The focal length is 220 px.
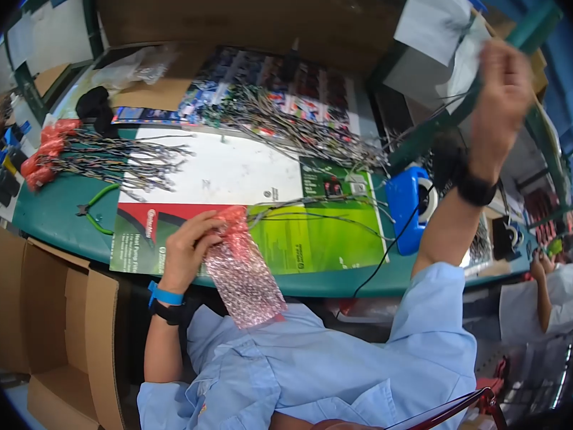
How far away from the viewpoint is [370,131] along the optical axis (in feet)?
1.81

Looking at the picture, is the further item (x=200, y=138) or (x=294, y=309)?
(x=294, y=309)

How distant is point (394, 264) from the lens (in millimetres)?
461

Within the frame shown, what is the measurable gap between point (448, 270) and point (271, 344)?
294 mm

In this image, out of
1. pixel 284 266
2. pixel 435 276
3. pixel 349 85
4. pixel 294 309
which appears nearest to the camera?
pixel 435 276

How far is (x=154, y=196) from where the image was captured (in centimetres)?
36.9

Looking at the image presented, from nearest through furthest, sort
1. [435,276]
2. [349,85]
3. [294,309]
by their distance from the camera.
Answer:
1. [435,276]
2. [294,309]
3. [349,85]

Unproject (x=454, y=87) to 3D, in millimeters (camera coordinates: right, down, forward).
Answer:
(246, -187, 209)

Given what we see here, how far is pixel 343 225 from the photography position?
465mm

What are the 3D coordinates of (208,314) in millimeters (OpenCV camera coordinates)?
(-197, 248, 486)

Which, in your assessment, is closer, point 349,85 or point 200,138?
point 200,138

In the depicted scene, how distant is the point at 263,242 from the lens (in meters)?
0.41

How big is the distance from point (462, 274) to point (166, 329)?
18.13 inches

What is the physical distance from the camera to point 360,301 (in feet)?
3.29

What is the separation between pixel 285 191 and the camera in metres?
0.46

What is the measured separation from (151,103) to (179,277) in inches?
16.18

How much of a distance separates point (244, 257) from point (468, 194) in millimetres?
355

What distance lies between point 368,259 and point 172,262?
15.32 inches

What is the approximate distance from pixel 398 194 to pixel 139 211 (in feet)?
1.90

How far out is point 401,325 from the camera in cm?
24.4

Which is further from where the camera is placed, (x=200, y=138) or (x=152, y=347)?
(x=200, y=138)

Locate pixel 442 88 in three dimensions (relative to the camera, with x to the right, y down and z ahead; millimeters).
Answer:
(217, -176, 211)

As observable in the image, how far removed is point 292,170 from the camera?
48.1 cm
